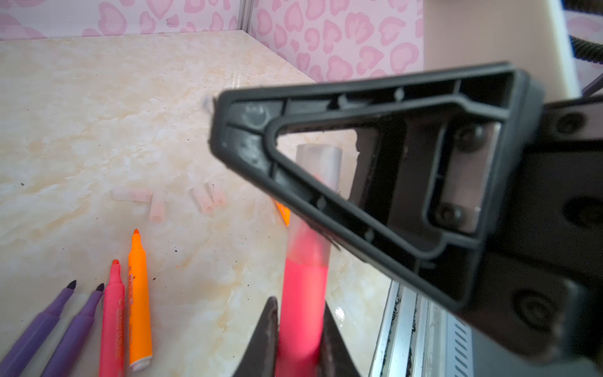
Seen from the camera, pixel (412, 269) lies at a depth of 6.1 centimetres.
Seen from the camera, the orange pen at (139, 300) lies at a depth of 19.6 centimetres.
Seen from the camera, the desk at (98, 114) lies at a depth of 32.0 centimetres.
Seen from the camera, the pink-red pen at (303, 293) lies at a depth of 6.6 centimetres.
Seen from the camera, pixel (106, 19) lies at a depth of 45.7 centimetres.
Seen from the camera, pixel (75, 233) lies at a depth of 22.1 centimetres.
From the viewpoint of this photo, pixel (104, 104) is 33.4 centimetres away.
